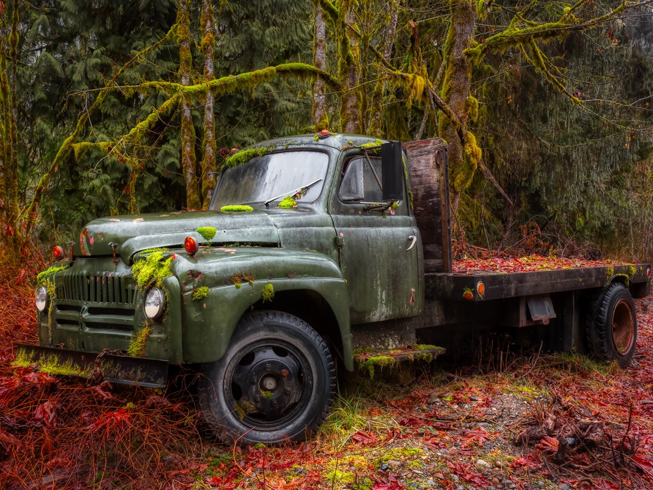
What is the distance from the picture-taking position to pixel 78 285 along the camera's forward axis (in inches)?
185

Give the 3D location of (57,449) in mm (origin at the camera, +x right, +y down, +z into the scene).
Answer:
(-1654, 1257, 3885)

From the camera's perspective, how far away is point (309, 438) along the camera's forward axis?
4.55 m

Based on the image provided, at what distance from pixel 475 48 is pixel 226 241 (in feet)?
19.1

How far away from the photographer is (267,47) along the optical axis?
1307 cm

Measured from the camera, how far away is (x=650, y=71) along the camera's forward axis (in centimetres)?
1489

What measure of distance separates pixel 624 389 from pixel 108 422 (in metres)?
5.09

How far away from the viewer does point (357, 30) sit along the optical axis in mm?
9372

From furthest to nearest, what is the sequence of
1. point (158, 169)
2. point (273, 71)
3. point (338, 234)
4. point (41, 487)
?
1. point (158, 169)
2. point (273, 71)
3. point (338, 234)
4. point (41, 487)

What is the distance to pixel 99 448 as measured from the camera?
3.82 metres

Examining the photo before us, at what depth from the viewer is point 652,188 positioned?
1862 centimetres

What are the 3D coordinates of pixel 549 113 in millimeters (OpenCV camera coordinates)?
(4939, -2903, 14093)

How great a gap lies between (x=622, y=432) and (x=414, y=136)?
32.9 feet

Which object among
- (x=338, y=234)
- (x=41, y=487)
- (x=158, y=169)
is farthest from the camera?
(x=158, y=169)

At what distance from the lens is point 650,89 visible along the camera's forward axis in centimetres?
1492

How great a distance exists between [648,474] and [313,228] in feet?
9.67

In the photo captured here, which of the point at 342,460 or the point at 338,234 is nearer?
the point at 342,460

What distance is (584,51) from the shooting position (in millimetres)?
14123

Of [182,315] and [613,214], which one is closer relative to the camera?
[182,315]

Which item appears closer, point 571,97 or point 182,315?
point 182,315

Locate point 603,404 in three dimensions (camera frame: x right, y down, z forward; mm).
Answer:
(2538, 1460, 5840)

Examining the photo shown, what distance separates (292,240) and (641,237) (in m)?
16.0

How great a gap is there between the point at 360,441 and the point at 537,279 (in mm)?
2938
